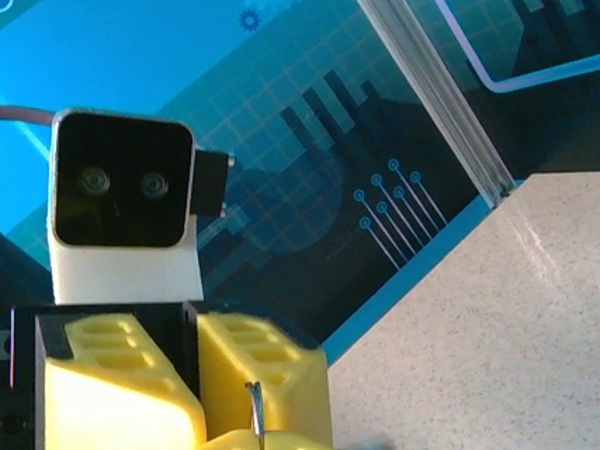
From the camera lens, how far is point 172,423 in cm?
9.5

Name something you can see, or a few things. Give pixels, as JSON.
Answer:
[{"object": "keyring", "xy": [255, 408]}]

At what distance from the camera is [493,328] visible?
0.614m

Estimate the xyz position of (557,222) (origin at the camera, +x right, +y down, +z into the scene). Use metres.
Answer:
(0.319, -0.002, 0.710)

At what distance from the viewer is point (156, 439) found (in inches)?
3.74

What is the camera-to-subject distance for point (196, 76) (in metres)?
0.749

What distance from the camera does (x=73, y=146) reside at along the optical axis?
16.1cm

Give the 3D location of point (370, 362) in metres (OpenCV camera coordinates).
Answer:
(0.089, 0.175, 0.701)

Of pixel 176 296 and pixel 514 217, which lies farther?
pixel 514 217

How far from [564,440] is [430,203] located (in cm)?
49.1

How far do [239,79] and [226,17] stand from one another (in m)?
0.084

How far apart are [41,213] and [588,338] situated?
63.0 centimetres

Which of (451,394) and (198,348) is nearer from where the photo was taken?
(198,348)

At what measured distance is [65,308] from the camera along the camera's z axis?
156mm

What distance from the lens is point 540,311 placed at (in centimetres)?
59.2

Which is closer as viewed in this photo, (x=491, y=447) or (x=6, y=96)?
(x=491, y=447)

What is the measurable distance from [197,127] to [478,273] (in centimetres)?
41.9

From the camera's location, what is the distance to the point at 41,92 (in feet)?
2.217
